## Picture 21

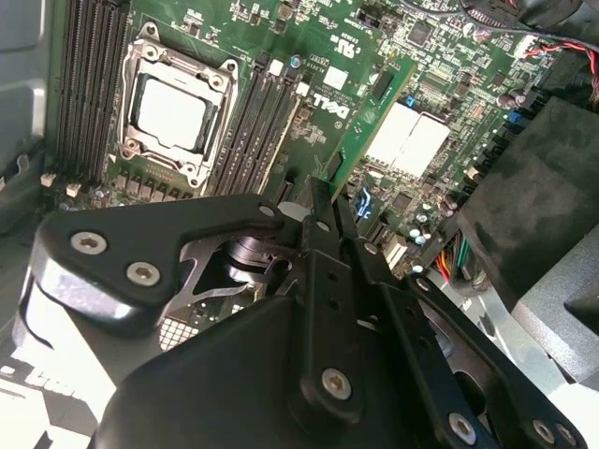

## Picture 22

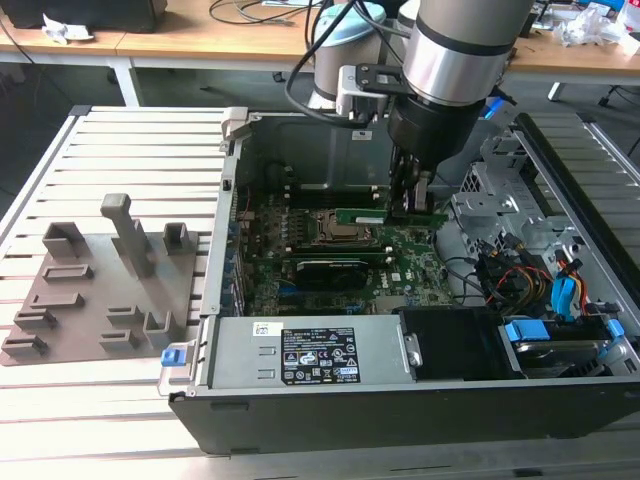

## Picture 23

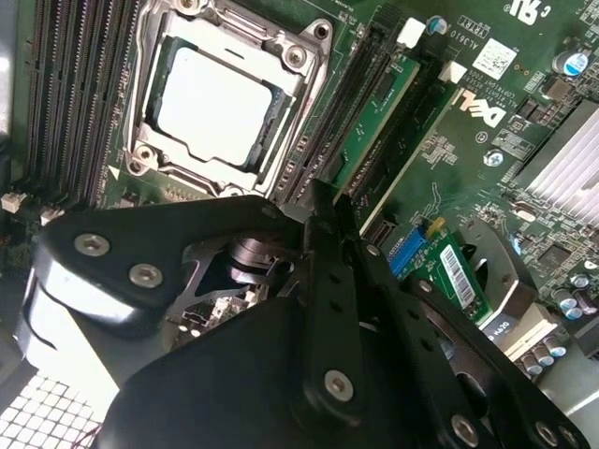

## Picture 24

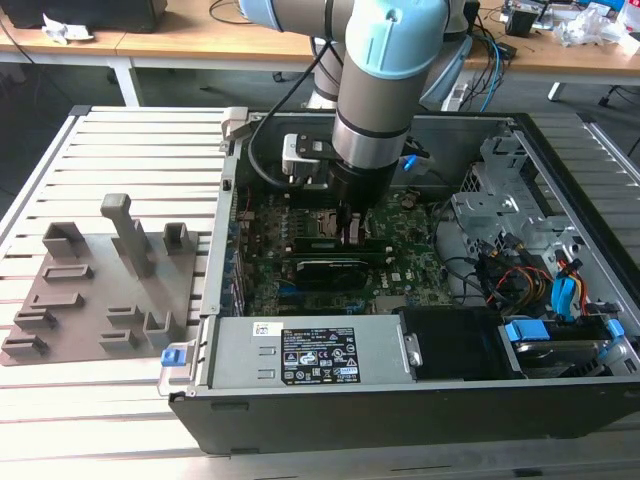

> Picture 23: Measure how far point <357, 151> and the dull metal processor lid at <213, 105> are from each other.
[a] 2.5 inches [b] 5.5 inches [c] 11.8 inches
[a]
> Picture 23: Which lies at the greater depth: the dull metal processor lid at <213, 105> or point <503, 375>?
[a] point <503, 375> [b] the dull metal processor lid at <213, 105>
[b]
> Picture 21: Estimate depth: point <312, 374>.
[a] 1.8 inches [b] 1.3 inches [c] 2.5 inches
[c]
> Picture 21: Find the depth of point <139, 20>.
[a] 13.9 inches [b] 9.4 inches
[b]
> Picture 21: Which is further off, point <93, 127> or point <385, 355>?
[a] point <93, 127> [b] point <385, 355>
[a]
